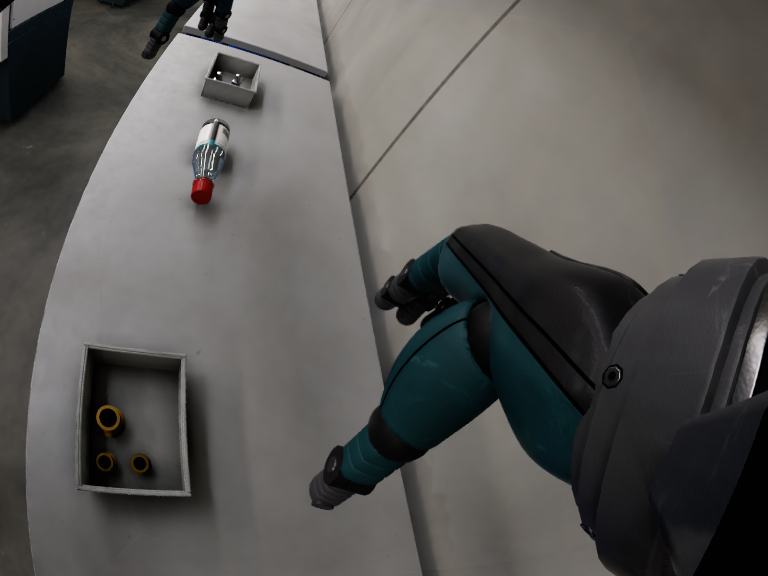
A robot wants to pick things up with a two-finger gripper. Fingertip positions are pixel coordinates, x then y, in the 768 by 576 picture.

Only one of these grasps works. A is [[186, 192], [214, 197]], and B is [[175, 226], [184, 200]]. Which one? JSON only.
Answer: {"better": "A", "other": "finger_hits_object"}

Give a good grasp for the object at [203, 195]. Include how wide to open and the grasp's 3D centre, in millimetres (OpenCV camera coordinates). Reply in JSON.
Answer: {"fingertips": [[183, 192], [216, 199]], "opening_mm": 57, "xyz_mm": [-292, -147, 512]}

